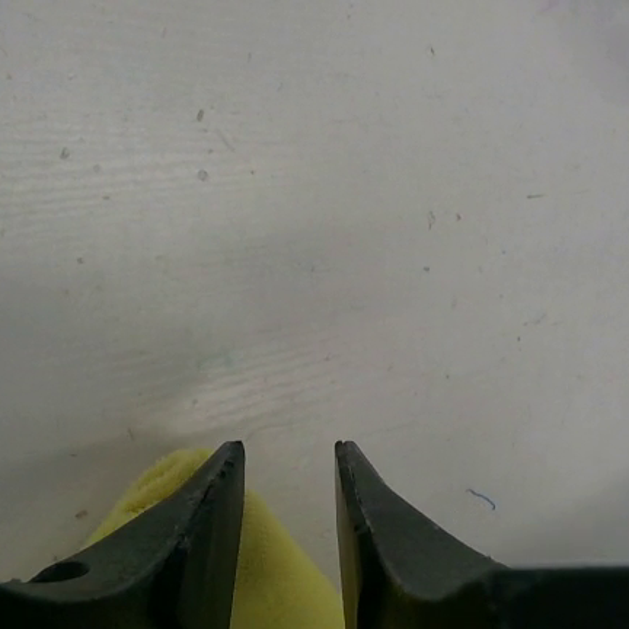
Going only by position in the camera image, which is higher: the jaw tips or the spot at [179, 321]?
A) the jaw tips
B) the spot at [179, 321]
B
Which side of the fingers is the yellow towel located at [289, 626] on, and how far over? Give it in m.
left by 0.003 metres
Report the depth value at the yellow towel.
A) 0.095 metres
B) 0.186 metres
B
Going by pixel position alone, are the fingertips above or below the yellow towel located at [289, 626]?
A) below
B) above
B
